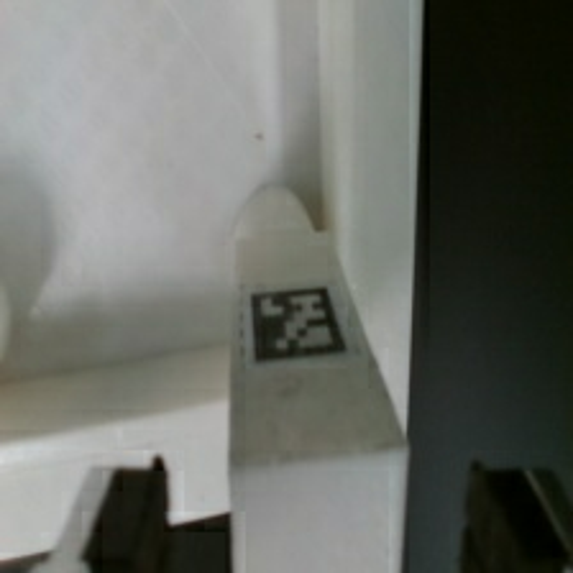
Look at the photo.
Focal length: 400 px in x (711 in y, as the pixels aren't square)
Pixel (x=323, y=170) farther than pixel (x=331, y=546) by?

Approx. 7.5 cm.

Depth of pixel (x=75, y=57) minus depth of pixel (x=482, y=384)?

Approx. -5.3 cm.

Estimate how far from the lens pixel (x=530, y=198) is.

Approx. 16.9 cm.

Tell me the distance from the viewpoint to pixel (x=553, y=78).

Approx. 15.9 cm.

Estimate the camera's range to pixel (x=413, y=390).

Approx. 18.1 cm.

